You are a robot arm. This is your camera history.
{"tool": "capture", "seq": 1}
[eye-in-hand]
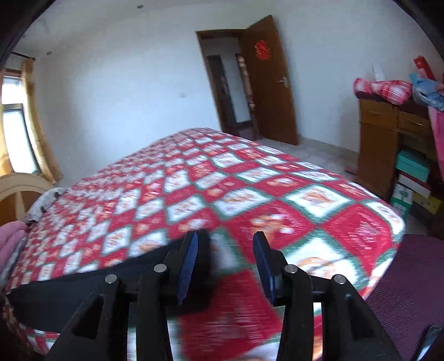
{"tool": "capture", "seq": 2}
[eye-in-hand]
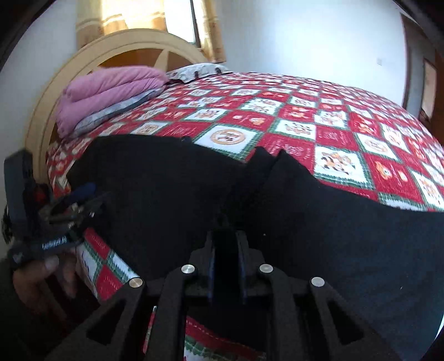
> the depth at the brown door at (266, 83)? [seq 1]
7.1 feet or so.
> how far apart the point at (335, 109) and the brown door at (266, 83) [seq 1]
Somewhere around 3.9 feet.
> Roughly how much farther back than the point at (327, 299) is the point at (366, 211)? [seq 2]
Just about 0.2 feet.
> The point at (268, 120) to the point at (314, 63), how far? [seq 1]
Straight line: 4.4 feet.
